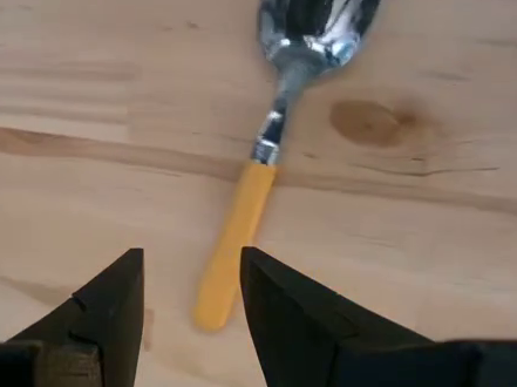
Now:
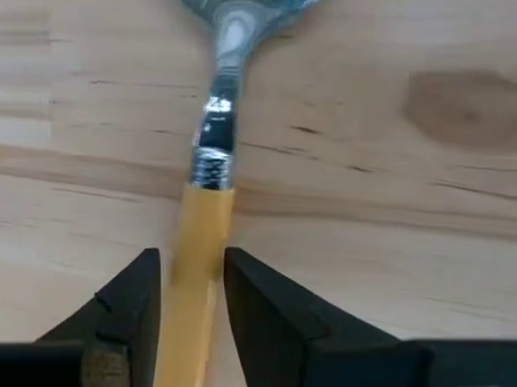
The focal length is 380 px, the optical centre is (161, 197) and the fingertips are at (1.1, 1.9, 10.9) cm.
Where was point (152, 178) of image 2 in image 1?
[194, 162]
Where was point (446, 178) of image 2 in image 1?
[357, 161]
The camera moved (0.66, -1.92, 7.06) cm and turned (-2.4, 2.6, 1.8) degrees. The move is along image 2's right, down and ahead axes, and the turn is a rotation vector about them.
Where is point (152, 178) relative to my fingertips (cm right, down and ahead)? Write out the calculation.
Same point in image 1: (194, 162)
Lens distortion: small
Without the rotation = (194, 162) rotated by (2.4, -2.6, -1.8) degrees = (175, 145)
Parallax in y = 145 - 178 = -33 px
Pixels from centre = 145 - 197 = -52 px
Depth = (focal length * move down - pixels from centre * move ahead) / parallax = (380 * (-1.92) - (-52) * 7.06) / (-33) = (-729.6 - (-367.12)) / (-33) = -362.48 / (-33) = 11.0 cm
Right of the camera = (x - centre x) * depth / focal length = (152 - 161) * 11.0 / 380 = -0.3 cm
Down from the camera = (y - centre y) * depth / focal length = (178 - 197) * 11.0 / 380 = -0.6 cm
From the fingertips = (right, down, depth) - fingertips = (-0.3, -0.6, 11.0) - (1.1, 1.9, 10.9) = (-1.4, -2.5, 0.1) cm
Between the fingers? no
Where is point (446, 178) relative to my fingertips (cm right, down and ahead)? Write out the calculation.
Same point in image 1: (357, 161)
Lens distortion: small
Without the rotation = (357, 161) rotated by (2.4, -2.6, -1.8) degrees = (335, 140)
Parallax in x = 335 - 446 = -111 px
Pixels from centre = 335 - 161 = 174 px
Depth = (focal length * move right - pixels from centre * move ahead) / parallax = (380 * 0.66 - 174 * 7.06) / (-111) = (250.8 - 1228.44) / (-111) = -977.64 / (-111) = 8.8 cm
Right of the camera = (x - centre x) * depth / focal length = (446 - 161) * 8.8 / 380 = 6.6 cm
Down from the camera = (y - centre y) * depth / focal length = (178 - 197) * 8.8 / 380 = -0.4 cm
From the fingertips = (right, down, depth) - fingertips = (6.6, -0.4, 8.8) - (1.1, 1.9, 10.9) = (5.5, -2.3, -2.1) cm
Between the fingers? no
